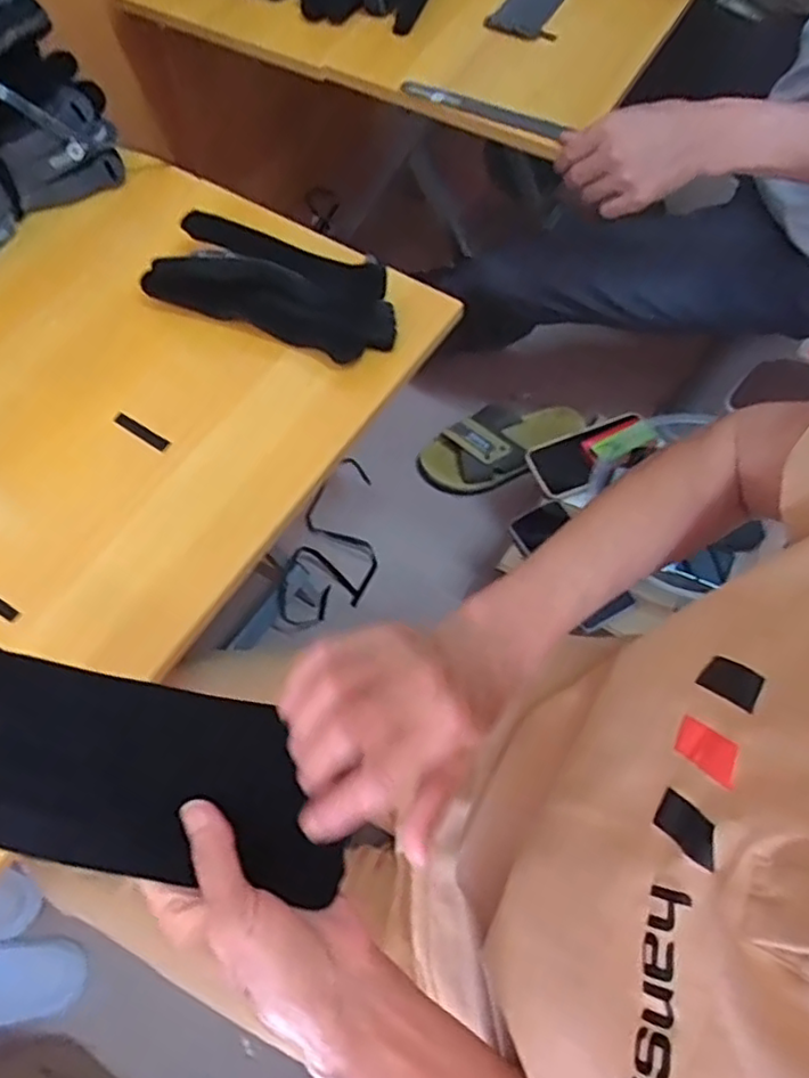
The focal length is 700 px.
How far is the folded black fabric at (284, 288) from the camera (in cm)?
57.1
